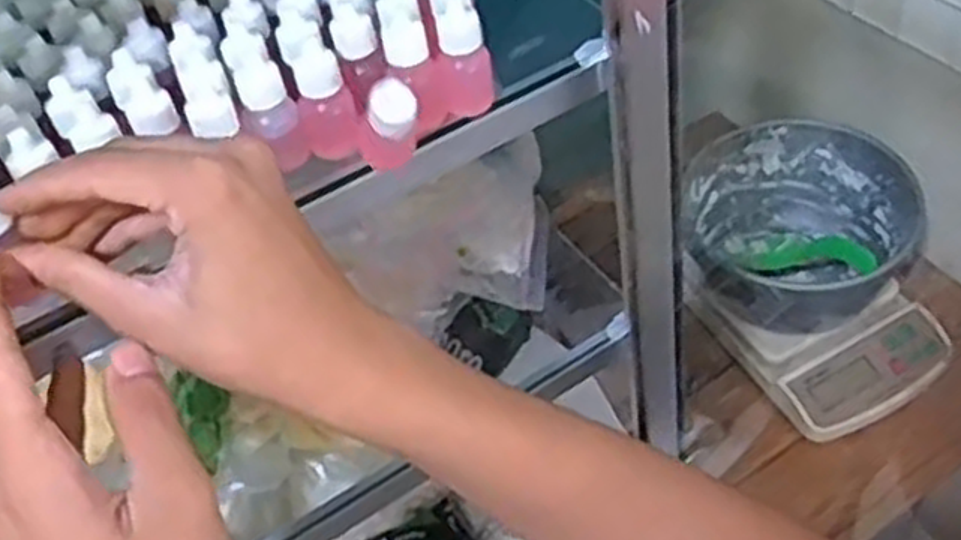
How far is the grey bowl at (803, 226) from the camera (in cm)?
89.4
